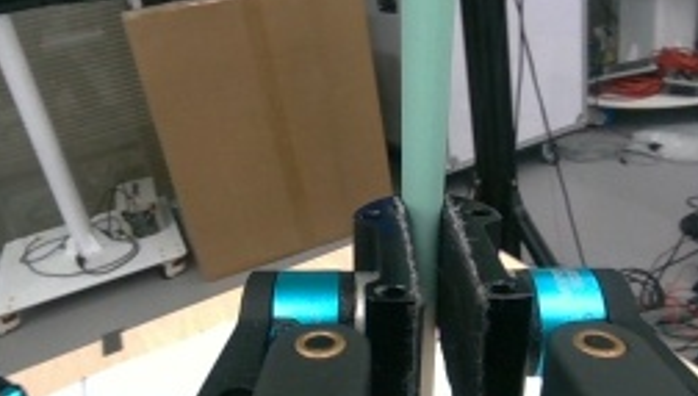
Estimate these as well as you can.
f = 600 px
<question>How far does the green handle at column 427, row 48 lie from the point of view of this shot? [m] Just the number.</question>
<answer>0.09</answer>
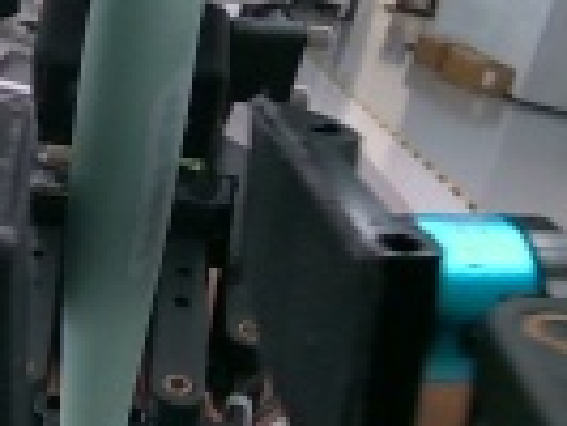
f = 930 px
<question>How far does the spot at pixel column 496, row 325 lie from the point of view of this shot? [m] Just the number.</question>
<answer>0.08</answer>
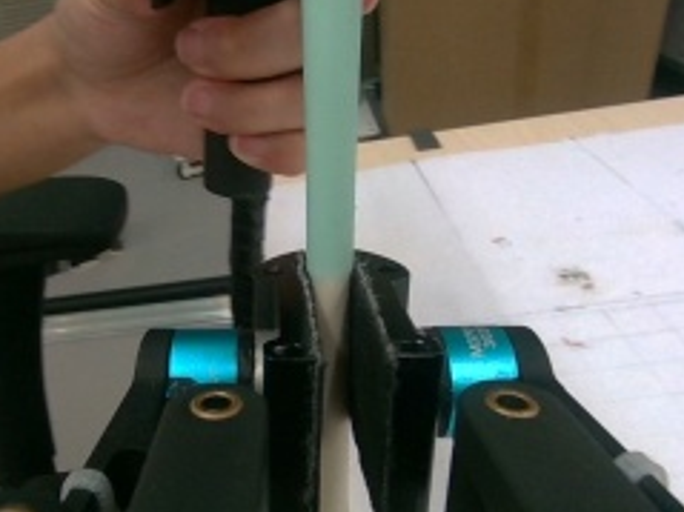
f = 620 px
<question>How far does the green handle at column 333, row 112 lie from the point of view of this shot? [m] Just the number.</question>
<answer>0.10</answer>
